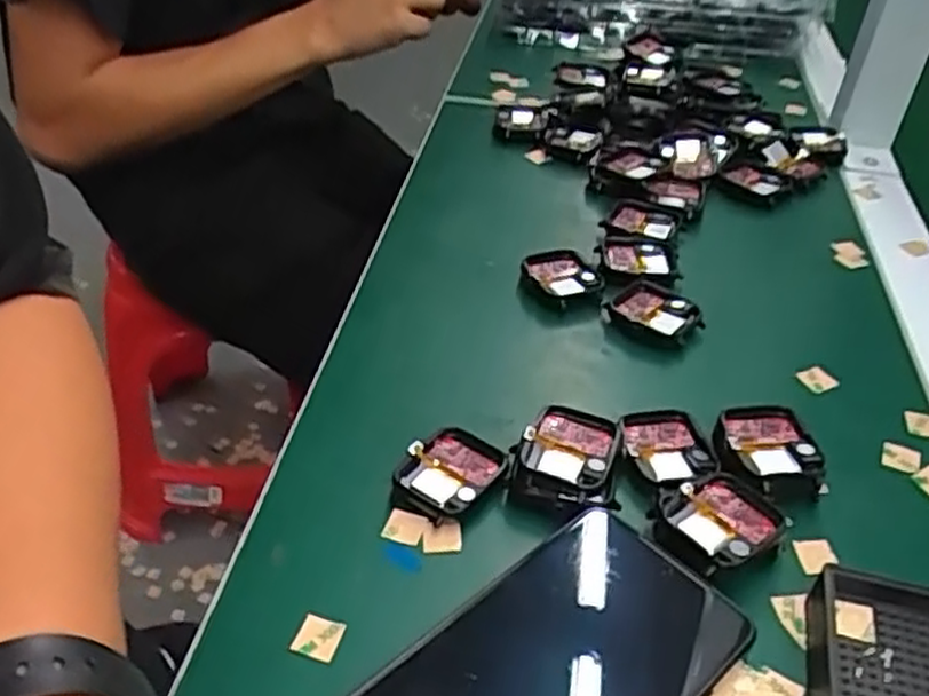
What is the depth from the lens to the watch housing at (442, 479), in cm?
36.2
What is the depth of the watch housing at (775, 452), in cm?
37.1
